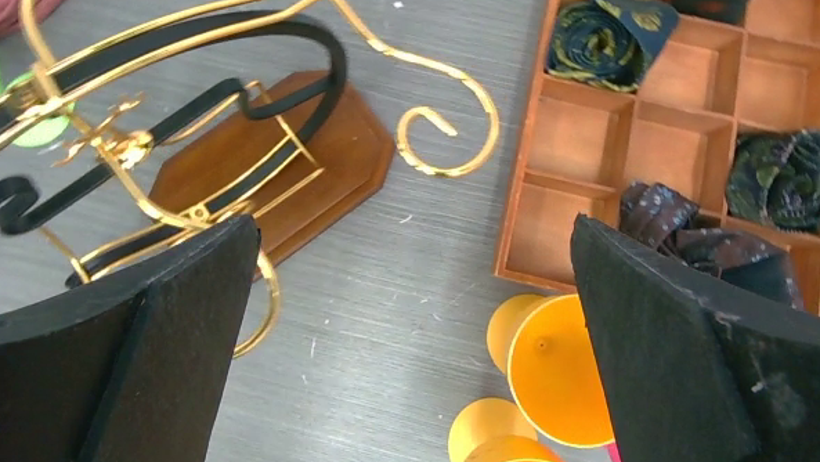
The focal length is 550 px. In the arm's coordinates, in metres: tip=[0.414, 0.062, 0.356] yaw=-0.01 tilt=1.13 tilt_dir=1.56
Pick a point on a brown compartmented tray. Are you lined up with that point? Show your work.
Brown compartmented tray: pixel (721, 80)
Spot straight below the gripper: (415, 281)
Offset right in the image ≈ 0.277 m
Offset up in the image ≈ 0.177 m
Image right, in the arm's axes = (cos(yaw), sin(yaw)) = (cos(-0.01), sin(-0.01)) = (1.000, -0.010)
Image up, in the arm's axes = (-sin(yaw), cos(yaw)) = (0.010, 1.000)
Move = offset right × image right + offset up × image up = 0.277 × (1.000, -0.010) + 0.177 × (0.010, 1.000) = (0.279, 0.174) m
Target = tip + move = (0.414, 0.062) + (0.279, 0.174) = (0.693, 0.236) m
Length of the move = √(0.279² + 0.174²) = 0.329 m
Lined up (within 0.02 m)? 0.329 ≥ 0.02, so no
